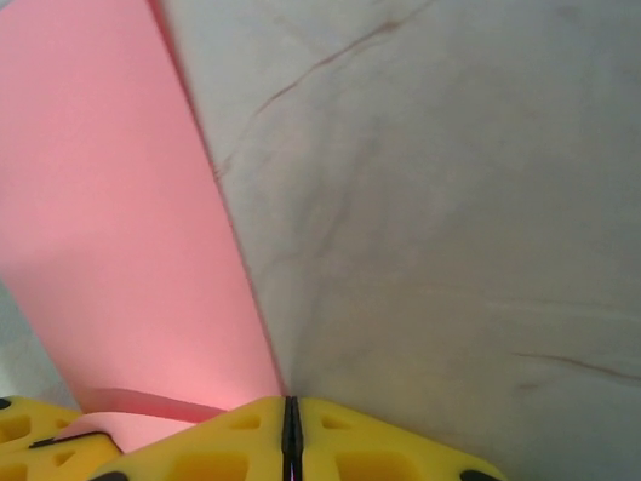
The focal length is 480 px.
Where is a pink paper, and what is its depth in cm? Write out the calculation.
Position in the image: (52, 121)
Edge pixels: (4, 9), (171, 399)
Size in the image = √((171 - 4)² + (399 - 9)²) = 424 px
True size ≈ 10.3 cm
Depth = focal length × true size / size in the image = 480 × 10.3 / 424 = 11.7 cm
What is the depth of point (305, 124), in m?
0.069
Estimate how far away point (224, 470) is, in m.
0.070
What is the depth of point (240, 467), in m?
0.069
